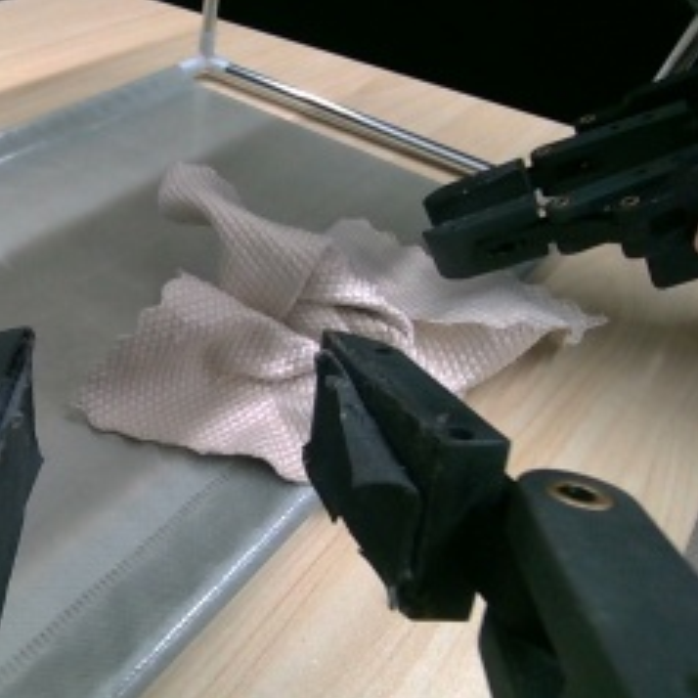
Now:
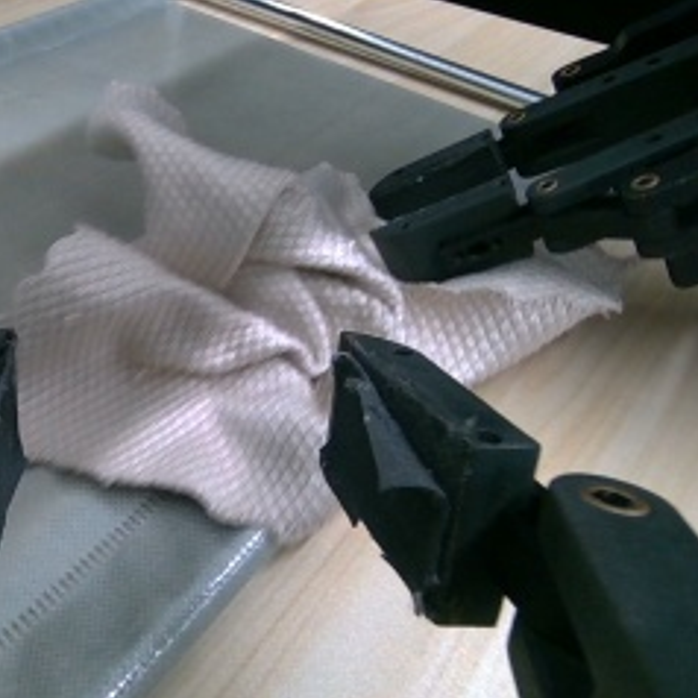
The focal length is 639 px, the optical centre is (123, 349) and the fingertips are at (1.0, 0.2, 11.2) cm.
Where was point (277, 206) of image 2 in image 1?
[321, 261]
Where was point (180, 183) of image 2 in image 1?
[247, 243]
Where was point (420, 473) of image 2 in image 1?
[392, 470]
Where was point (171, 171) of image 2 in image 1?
[239, 234]
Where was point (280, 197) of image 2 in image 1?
[322, 255]
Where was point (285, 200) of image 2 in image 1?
[326, 257]
